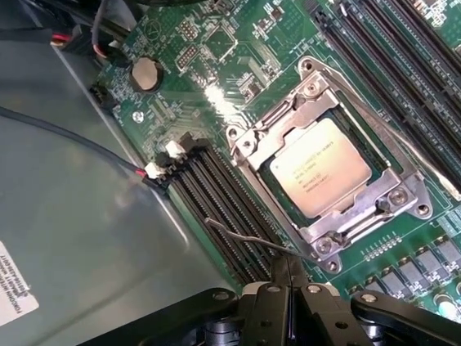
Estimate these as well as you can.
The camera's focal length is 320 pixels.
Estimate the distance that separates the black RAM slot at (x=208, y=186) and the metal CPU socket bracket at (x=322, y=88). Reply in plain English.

The distance is about 0.089 meters.

